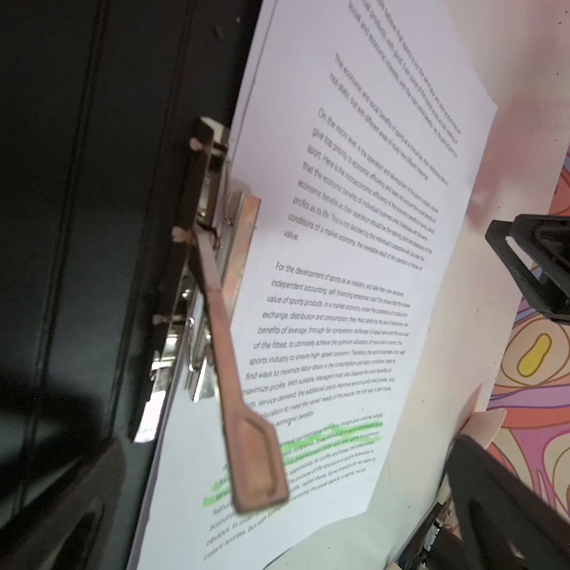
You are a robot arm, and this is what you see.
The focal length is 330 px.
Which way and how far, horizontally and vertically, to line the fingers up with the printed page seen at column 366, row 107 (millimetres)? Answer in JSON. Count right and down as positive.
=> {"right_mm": 41, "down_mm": -84}
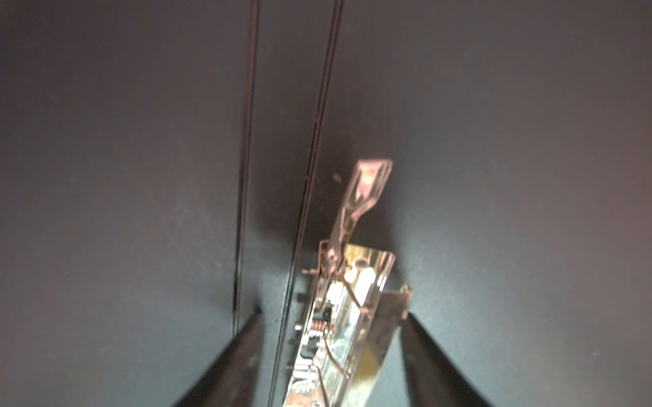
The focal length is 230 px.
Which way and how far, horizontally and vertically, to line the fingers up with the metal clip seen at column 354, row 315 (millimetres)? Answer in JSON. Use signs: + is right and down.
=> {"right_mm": 10, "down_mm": -16}
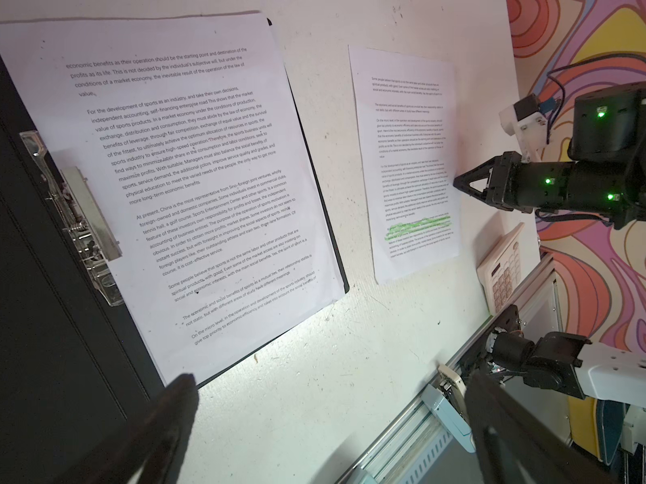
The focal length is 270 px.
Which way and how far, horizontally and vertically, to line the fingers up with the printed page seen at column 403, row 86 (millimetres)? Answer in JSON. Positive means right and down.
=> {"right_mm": 117, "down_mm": -95}
